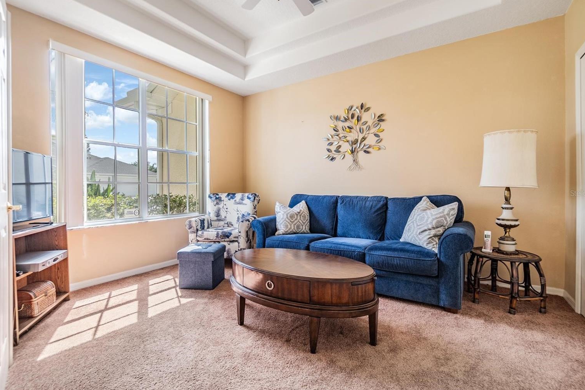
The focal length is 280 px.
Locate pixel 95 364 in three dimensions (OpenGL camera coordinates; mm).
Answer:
(-1173, -1008, -1658)

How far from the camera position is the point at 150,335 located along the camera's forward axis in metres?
1.98

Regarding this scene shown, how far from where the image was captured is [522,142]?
89.5 inches

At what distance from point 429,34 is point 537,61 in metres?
1.06

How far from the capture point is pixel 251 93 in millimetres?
4799

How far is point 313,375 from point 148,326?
4.41 feet

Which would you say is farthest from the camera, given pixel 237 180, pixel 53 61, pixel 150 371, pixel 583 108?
pixel 237 180

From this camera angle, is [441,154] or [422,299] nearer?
[422,299]

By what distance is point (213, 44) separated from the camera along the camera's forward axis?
3.50 metres

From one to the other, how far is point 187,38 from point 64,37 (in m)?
1.21

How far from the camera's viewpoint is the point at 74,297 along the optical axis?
8.80 ft

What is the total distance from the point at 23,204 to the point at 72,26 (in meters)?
1.94

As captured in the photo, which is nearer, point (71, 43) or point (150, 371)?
point (150, 371)

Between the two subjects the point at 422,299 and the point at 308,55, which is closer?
the point at 422,299

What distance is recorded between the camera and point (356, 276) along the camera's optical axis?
70.1 inches

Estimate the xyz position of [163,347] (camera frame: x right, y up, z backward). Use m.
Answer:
(-0.85, -1.00, -1.82)

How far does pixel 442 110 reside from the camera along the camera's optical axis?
10.4ft

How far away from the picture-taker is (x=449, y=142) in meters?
3.14

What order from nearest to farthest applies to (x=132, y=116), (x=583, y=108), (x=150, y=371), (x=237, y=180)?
(x=150, y=371)
(x=583, y=108)
(x=132, y=116)
(x=237, y=180)

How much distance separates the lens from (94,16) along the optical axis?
2.65 m

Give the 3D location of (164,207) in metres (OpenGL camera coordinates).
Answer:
(-1.79, -0.18, -3.88)

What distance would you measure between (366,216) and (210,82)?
312 cm

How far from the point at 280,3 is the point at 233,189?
2.84 m
